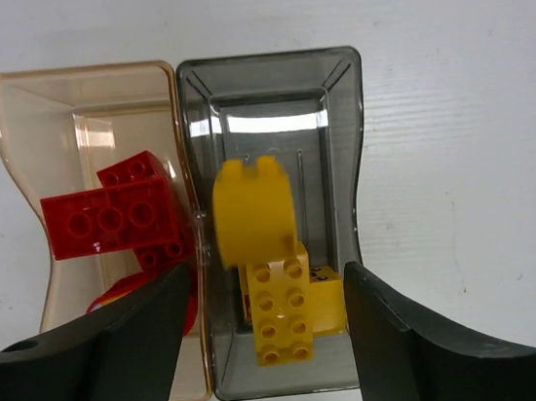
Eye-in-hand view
> From this camera angle, which side of the yellow lego located at (252, 197) should you search to find the red lego located at (105, 219): right or left?
Left
> If the red lego located at (105, 219) were spun around to face directly away from the yellow lego located at (252, 197), which side of the picture would it be facing, right or left?
Left
